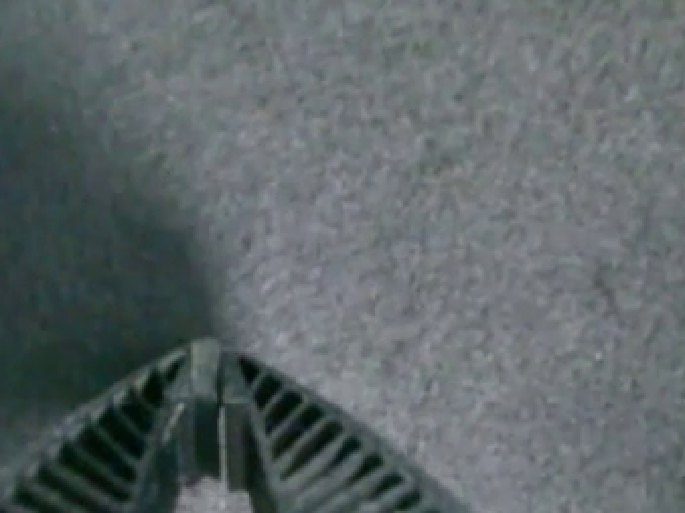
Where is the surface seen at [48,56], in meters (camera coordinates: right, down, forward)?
(-0.046, -0.031, 0.138)

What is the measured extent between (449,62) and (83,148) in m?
0.062

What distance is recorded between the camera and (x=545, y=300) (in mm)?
156

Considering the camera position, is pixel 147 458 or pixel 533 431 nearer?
pixel 147 458

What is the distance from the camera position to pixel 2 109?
0.450 ft

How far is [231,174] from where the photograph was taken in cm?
14.5

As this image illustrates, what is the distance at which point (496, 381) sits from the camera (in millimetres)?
155

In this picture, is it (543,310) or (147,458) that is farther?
(543,310)

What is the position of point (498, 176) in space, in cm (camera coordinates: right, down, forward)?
(2.7, -1.4, 15.3)

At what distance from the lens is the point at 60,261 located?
5.53 inches

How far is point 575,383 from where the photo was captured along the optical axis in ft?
0.517

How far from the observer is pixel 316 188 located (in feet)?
0.485

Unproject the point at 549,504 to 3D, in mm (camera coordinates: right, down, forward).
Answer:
(36, 43, 157)

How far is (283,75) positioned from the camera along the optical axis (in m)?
0.146

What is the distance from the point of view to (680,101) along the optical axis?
0.523 feet

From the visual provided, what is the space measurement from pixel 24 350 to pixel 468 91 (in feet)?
0.277

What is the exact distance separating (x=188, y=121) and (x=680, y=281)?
0.090 m

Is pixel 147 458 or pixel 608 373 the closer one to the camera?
pixel 147 458

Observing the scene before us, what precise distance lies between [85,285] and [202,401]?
0.034 metres

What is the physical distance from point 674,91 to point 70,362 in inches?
4.44
